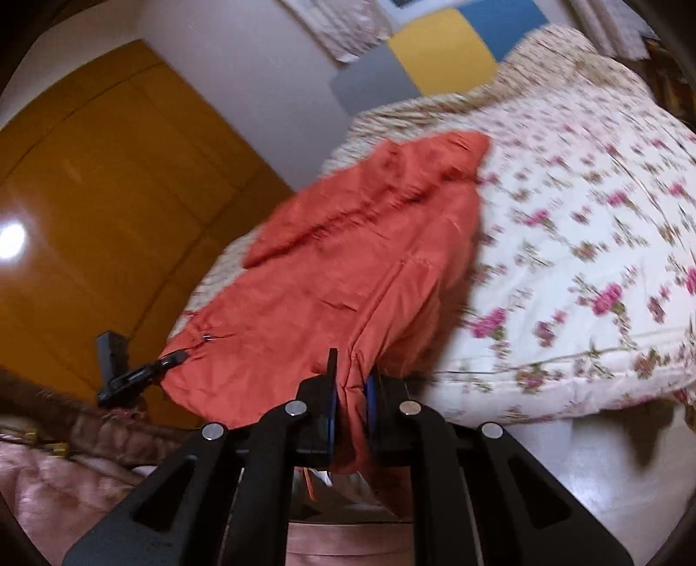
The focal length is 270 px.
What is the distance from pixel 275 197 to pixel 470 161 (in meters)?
1.856

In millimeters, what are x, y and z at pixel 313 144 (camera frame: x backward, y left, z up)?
(-1645, 236, 1022)

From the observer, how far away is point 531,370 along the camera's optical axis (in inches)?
5.43

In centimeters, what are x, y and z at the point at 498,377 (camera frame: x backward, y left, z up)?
(-15.2, -10.0, -5.7)

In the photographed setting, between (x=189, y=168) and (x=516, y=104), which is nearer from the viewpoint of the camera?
(x=516, y=104)

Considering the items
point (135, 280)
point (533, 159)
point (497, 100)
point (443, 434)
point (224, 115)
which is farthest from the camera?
point (224, 115)

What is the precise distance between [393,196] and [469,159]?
0.392 feet

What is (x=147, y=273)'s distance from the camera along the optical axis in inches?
45.49

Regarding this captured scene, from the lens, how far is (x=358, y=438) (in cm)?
8.5

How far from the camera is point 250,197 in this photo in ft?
5.703

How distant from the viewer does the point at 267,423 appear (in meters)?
0.069

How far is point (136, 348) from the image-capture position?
1046 millimetres

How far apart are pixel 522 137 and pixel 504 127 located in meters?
0.070

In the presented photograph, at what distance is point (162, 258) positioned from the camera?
1.228 meters

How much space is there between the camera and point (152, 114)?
3.745 ft

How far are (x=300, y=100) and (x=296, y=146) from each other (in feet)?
1.213

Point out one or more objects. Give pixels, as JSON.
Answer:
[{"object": "orange garment", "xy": [348, 270]}, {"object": "bed", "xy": [587, 261]}, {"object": "yellow-brown wardrobe", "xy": [96, 209]}]

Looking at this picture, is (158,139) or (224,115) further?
(224,115)
